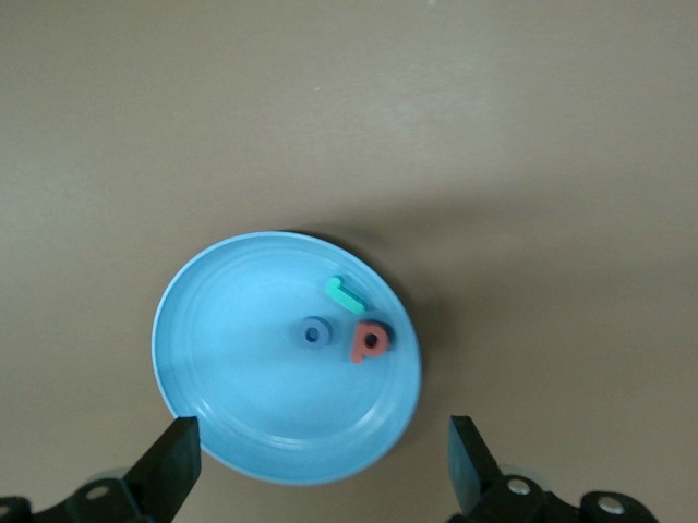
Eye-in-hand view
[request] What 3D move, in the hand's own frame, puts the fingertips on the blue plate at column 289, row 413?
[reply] left by 1.5 in, down by 2.7 in, forward by 6.3 in
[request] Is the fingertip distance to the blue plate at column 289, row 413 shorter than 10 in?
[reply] yep
